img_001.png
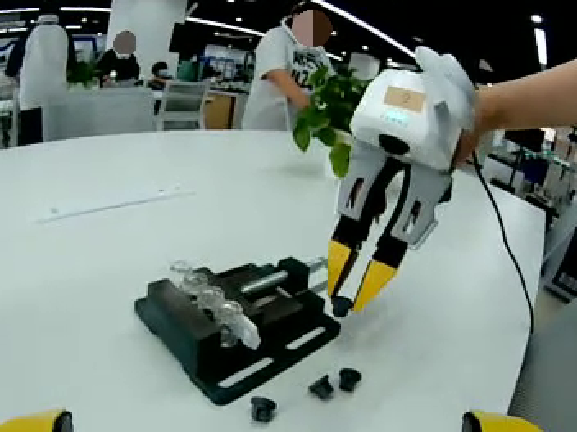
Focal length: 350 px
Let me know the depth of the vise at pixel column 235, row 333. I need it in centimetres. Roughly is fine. approx. 24 centimetres
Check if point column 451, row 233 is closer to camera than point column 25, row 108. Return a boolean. true
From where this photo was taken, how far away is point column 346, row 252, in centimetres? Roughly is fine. approx. 28 centimetres
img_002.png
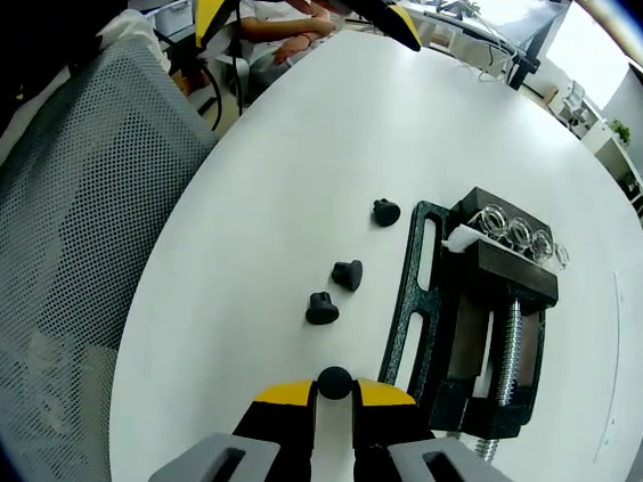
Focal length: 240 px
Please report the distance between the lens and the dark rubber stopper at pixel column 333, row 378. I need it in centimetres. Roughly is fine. approx. 11 centimetres
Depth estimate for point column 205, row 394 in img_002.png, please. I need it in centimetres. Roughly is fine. approx. 11 centimetres
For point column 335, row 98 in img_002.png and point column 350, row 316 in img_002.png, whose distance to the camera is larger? point column 335, row 98 in img_002.png
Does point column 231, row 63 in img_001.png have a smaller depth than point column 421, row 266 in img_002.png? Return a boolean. false
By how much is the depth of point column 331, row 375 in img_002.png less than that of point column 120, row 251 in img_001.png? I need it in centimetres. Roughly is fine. 27 centimetres
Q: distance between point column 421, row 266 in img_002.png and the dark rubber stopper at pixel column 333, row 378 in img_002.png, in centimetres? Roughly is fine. approx. 9 centimetres
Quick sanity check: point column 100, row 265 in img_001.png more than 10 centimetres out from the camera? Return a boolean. true
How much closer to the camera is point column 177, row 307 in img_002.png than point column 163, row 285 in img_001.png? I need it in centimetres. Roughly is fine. 13 centimetres
